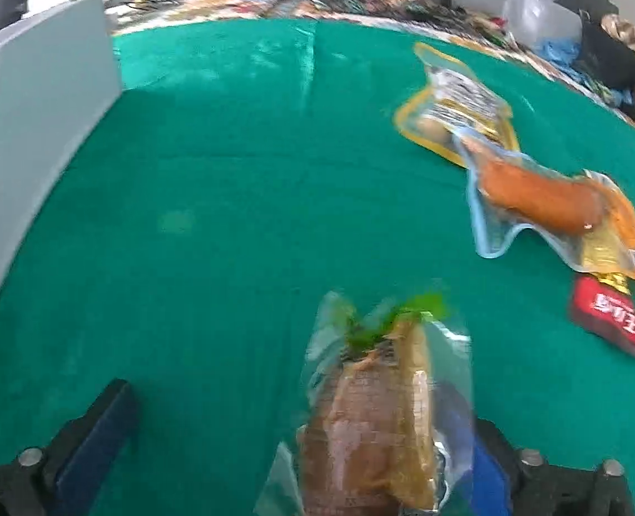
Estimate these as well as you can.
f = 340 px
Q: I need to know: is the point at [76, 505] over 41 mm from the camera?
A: yes
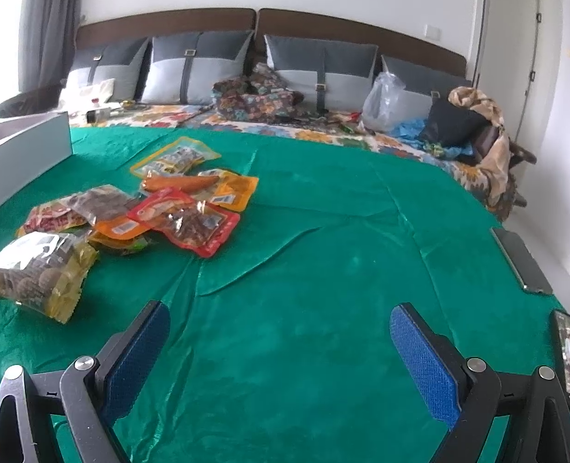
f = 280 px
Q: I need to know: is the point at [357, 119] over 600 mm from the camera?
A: yes
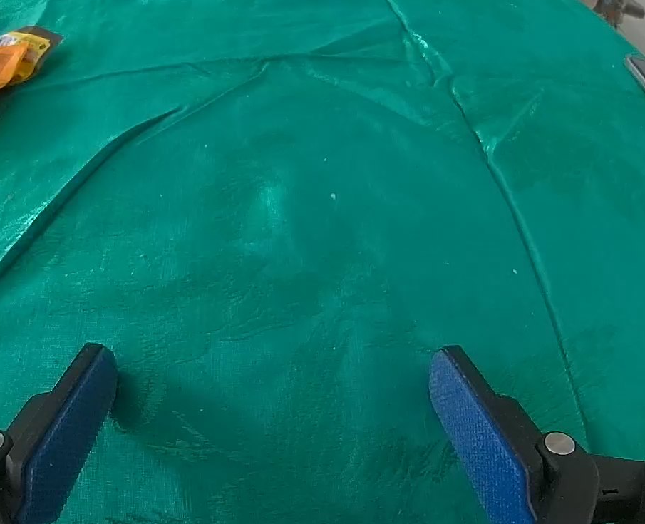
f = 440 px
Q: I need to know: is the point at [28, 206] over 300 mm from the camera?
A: no
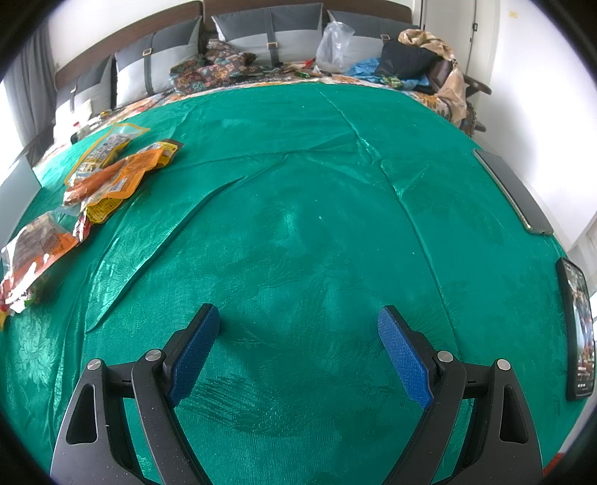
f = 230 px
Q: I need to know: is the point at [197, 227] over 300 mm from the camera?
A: no
